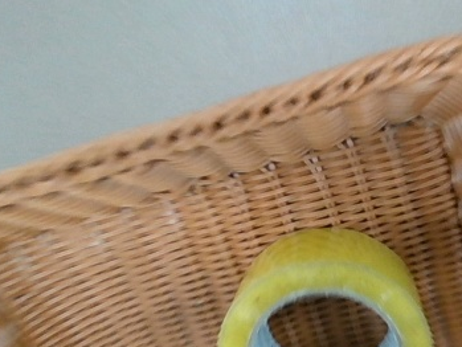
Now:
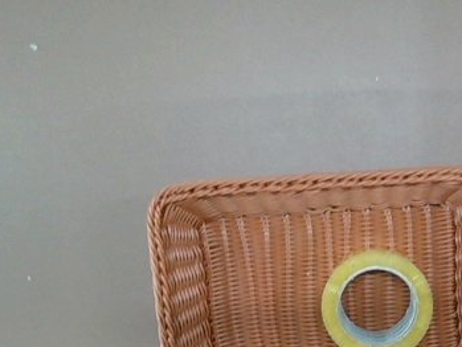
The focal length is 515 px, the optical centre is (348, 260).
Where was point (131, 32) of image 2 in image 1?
out of view
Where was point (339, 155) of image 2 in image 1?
[187, 68]
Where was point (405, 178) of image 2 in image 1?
[316, 98]
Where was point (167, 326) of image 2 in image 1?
out of view
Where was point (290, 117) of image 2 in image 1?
[60, 9]
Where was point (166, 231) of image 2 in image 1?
out of view
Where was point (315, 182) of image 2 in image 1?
[124, 154]
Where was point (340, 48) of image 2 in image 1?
out of view
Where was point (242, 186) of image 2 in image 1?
out of view
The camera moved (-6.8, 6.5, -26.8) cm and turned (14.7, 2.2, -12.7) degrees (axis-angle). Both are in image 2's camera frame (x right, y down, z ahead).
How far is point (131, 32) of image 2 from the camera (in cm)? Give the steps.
In image 1: out of view, so can't triangulate
Depth ≈ 52.6 cm
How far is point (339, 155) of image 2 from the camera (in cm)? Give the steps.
In image 1: (187, 68)
Lens distortion: small
Without the rotation = (187, 68) rotated by (-14.7, -2.2, 12.7) degrees = (206, 176)
Shift in x = 206 − 339 = -133 px
Pixels from centre = 206 − 348 = -142 px
Depth = (focal length × move right − pixels from centre × move ahead) ÷ shift = (515 × (-6.8) − (-142) × (-26.8)) ÷ (-133) = (-3502 − 3805.6) ÷ (-133) = -7307.6 ÷ (-133) = 54.9 cm
